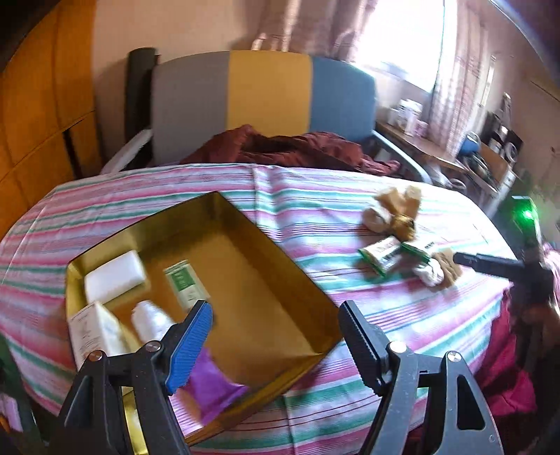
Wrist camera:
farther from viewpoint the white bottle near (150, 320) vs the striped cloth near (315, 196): striped cloth
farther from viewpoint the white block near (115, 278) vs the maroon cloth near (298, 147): maroon cloth
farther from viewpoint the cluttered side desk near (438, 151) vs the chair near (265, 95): cluttered side desk
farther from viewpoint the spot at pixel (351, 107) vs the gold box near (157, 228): spot at pixel (351, 107)
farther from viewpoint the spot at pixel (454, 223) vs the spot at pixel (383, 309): spot at pixel (454, 223)
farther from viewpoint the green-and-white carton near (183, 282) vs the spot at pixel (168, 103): spot at pixel (168, 103)
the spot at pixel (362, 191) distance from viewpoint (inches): 19
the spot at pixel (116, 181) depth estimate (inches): 17
